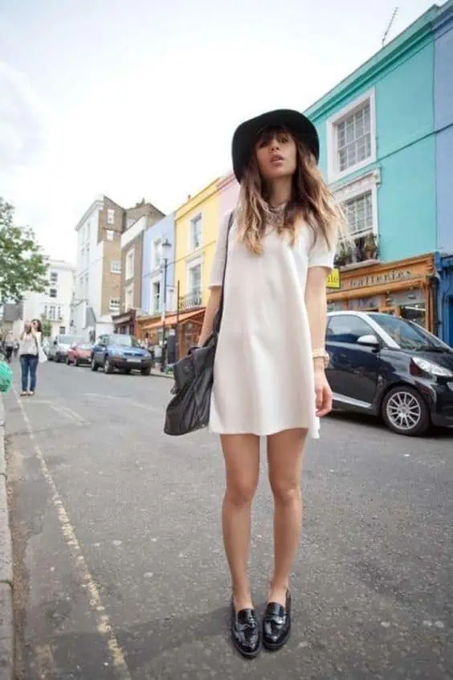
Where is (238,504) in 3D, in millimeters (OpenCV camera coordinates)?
(45, 632, 1670)

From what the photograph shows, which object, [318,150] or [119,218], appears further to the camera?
[119,218]

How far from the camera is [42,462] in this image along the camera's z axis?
4.17m

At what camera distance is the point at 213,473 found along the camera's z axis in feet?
12.4

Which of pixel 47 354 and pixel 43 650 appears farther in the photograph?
pixel 47 354

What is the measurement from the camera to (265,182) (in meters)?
1.80

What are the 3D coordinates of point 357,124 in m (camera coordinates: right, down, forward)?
(4.28, -7.04, 14.21)

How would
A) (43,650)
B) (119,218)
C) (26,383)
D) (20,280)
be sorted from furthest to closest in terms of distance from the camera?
(119,218), (20,280), (26,383), (43,650)

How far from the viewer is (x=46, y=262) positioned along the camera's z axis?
1100 inches

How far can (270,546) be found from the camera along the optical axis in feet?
7.94

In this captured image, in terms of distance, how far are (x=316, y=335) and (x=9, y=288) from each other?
89.4 ft

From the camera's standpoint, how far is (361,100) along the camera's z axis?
13.6m

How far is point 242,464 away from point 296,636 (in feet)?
2.27

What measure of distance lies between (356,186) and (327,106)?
3341 mm

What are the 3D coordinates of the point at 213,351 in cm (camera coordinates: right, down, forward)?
(-5, 5, 171)

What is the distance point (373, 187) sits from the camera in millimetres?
13203

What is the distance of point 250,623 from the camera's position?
1.62 meters

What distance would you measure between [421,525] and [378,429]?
335 centimetres

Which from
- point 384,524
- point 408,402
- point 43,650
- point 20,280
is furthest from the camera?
point 20,280

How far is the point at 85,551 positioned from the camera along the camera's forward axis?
93.7 inches

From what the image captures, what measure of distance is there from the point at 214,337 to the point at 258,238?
42cm

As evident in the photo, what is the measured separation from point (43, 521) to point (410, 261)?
1158 centimetres

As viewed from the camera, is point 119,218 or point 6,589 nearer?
point 6,589
